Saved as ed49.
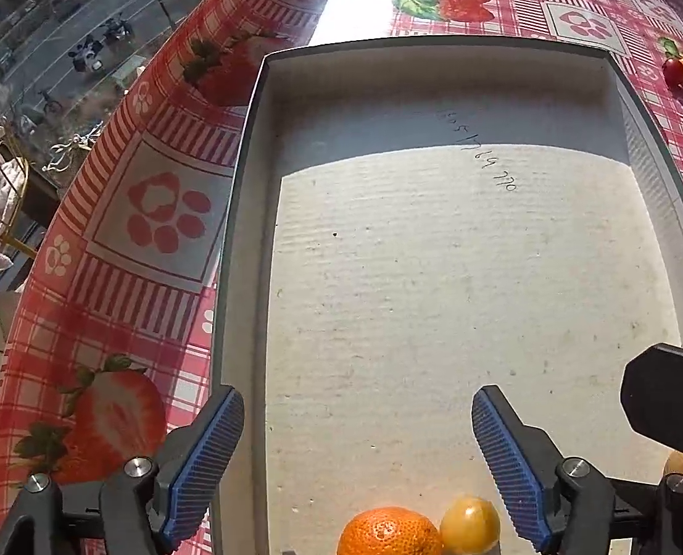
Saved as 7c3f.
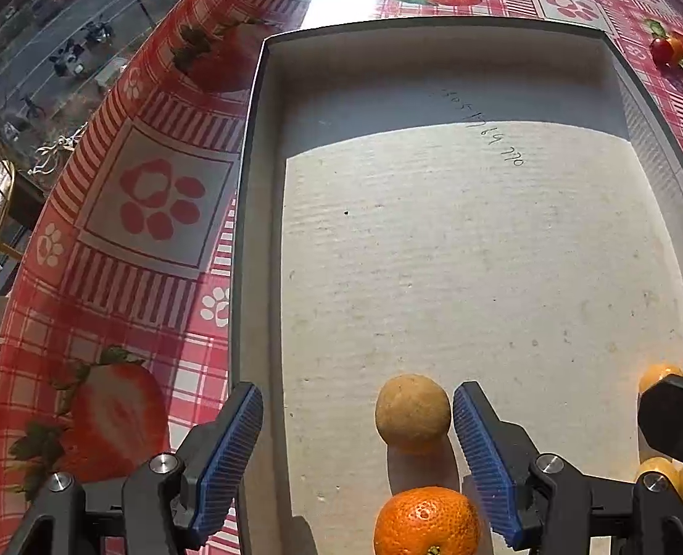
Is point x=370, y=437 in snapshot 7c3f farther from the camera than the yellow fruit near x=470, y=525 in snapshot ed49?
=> yes
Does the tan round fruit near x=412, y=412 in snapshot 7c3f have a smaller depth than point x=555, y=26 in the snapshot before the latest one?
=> yes
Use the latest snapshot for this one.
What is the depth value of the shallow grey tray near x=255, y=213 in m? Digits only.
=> 0.156
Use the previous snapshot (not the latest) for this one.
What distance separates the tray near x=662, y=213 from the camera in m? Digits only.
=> 0.142
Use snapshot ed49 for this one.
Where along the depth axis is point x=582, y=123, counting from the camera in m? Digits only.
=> 0.178
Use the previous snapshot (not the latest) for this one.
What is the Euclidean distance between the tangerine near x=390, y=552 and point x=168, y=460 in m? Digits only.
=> 0.076
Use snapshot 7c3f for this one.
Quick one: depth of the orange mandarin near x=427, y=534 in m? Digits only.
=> 0.095
